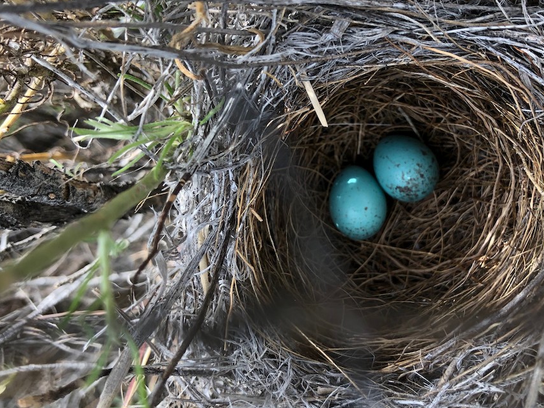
Which of the two, the point at column 289, row 211 or the point at column 434, row 2, is further from the camera?
Answer: The point at column 289, row 211.
Please report the distance between the lens and the turquoise egg at pixel column 356, row 203. Roughly is fine. Don't use digits.
Answer: Eighteen centimetres.
How far does the point at column 419, row 241 lie from the point of view of this shot? Roughly is fine. Don't use digits.
Answer: Nineteen centimetres.
Find the distance between the point at column 446, row 106 and the camera. Roughly is fine. Don't use digits.
Answer: Seventeen centimetres.
Let me check the distance from the point at column 434, row 2 to the turquoise egg at pixel column 356, row 203. Roughly is fine. Don't use digits.
Answer: Seven centimetres.
distance from the point at column 419, row 241 to the point at column 289, row 211? Roughly is fine. Don't use digits.
Answer: Four centimetres.
